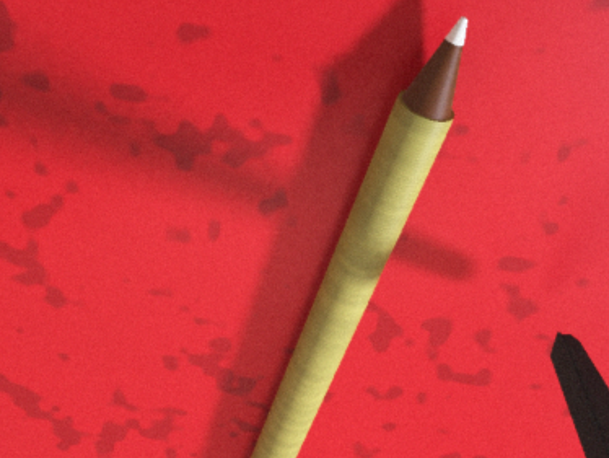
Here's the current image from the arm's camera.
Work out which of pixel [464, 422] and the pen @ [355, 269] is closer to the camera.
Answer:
It's the pen @ [355, 269].
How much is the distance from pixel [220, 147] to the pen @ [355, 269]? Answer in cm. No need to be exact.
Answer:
About 3 centimetres, straight-line.
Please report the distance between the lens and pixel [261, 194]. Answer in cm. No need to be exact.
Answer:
Roughly 11 centimetres from the viewpoint.
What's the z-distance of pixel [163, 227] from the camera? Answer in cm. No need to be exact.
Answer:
12 centimetres from the camera.
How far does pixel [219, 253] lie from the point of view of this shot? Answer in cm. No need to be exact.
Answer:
Its depth is about 12 centimetres.
